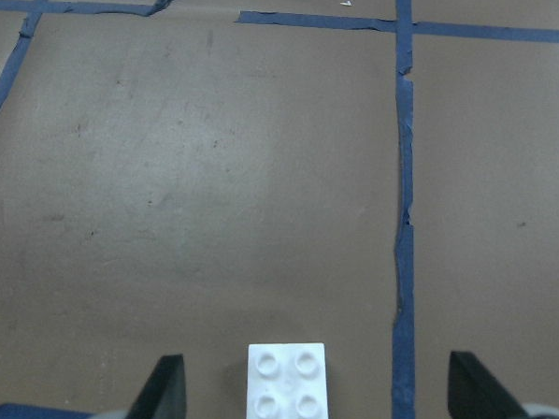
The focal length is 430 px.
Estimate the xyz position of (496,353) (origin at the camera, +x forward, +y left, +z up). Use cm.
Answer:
(19.4, -9.8, -6.5)

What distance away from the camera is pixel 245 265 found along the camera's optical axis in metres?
0.21

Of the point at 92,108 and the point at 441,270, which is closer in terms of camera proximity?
the point at 441,270

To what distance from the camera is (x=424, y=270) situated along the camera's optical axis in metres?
0.21

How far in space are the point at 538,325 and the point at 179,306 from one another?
16.8cm

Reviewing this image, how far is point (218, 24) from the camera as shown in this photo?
27.5 centimetres

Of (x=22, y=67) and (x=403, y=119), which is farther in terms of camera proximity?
(x=22, y=67)

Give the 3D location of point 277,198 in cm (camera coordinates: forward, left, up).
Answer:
(22.7, 0.1, 0.6)

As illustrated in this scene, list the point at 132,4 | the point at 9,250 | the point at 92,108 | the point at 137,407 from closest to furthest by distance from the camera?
the point at 137,407 < the point at 9,250 < the point at 92,108 < the point at 132,4

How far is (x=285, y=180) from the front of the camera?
0.23 metres

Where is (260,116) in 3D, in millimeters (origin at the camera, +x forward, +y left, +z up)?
(247, 11, 53)

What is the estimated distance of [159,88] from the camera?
258 millimetres

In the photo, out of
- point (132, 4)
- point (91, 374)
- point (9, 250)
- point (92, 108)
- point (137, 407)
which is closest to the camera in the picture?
point (137, 407)

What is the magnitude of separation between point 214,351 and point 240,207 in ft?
0.24

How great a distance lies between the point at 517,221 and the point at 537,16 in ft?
0.47

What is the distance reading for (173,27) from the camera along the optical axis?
0.28 m

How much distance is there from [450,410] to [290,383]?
5.9cm

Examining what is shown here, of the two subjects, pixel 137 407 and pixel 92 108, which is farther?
pixel 92 108

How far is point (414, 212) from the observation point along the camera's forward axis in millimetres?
221

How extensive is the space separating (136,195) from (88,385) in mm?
94

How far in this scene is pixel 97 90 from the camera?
0.26 meters

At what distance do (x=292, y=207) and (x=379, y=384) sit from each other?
0.09 meters

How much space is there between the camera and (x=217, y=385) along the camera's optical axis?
194mm
